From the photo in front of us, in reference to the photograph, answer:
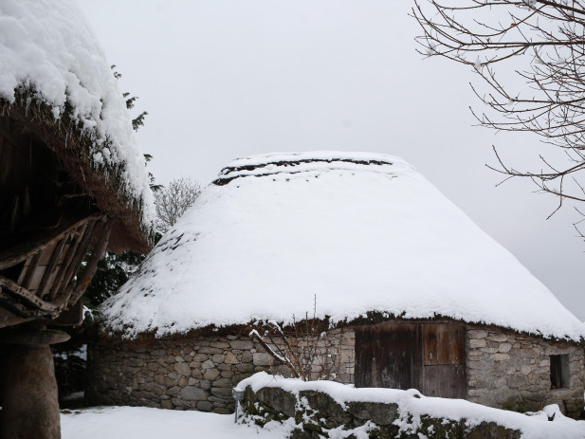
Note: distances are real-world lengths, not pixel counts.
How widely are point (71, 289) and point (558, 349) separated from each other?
8.14m

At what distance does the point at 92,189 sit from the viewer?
13.2 ft

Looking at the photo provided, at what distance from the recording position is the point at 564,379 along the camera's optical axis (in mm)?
8877

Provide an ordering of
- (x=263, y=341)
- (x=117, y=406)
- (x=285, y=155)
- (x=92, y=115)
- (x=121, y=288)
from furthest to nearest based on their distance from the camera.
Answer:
(x=285, y=155)
(x=121, y=288)
(x=117, y=406)
(x=263, y=341)
(x=92, y=115)

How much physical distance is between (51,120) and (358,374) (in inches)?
235

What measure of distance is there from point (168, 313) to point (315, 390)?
12.1 ft

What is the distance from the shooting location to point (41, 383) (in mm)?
4963

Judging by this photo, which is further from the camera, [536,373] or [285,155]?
[285,155]

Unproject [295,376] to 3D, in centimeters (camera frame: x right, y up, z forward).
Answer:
(3, -186, 560)

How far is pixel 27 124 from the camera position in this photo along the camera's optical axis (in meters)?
3.28

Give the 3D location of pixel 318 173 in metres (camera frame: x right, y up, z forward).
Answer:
(0.58, 1.04, 10.82)

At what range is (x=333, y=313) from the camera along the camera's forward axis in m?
6.93

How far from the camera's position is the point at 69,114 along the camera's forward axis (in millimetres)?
2941

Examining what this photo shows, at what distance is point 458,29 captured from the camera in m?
2.21

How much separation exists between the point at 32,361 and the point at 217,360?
2.65m

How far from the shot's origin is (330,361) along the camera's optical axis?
6.85 meters

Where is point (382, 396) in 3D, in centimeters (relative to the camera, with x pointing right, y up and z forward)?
(69, -136, 365)

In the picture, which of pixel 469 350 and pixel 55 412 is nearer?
pixel 55 412

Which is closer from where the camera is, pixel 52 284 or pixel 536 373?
pixel 52 284

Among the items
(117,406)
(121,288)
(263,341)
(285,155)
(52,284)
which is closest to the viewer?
(52,284)

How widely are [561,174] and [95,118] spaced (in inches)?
115

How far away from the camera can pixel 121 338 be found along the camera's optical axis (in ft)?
24.2

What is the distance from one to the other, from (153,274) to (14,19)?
267 inches
